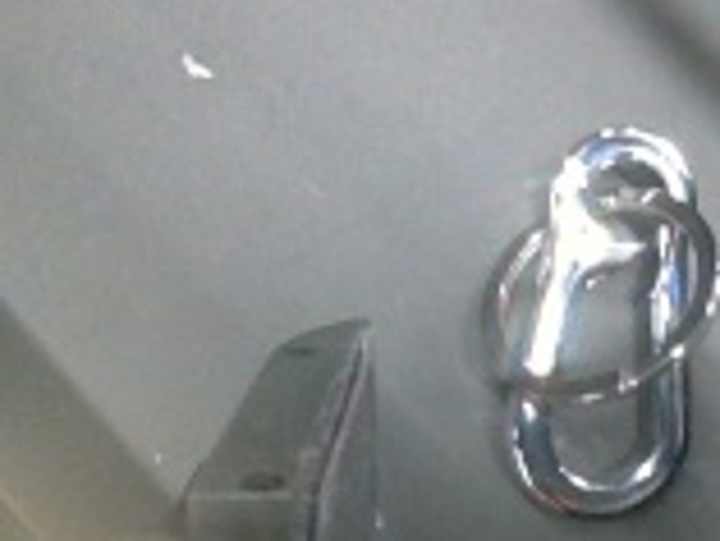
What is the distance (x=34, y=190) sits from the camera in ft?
0.459

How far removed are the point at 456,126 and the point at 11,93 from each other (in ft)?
0.195

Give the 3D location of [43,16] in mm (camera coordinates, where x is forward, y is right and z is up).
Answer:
(142, -41, 34)

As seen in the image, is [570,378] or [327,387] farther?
[570,378]

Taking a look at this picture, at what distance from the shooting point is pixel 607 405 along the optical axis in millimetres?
128

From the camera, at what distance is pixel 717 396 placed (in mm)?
127

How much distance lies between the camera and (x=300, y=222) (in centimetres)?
13.5

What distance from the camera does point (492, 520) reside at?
0.129 metres

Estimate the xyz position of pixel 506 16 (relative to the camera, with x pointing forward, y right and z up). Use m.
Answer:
(0.135, 0.020, 0.034)

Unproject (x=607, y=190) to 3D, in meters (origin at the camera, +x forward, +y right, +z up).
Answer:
(0.131, 0.033, 0.011)

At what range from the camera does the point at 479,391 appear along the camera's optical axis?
0.130 meters

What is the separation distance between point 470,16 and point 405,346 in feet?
0.148

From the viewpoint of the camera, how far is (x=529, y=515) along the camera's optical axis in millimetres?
128

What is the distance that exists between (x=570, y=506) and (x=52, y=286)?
7.4cm

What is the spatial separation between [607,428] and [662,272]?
0.022 metres

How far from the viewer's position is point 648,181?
0.427ft

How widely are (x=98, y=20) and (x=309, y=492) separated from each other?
0.090 m

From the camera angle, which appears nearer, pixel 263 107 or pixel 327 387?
pixel 327 387

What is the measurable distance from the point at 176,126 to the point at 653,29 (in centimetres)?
6.5

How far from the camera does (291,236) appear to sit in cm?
13.5

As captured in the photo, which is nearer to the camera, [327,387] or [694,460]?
[327,387]
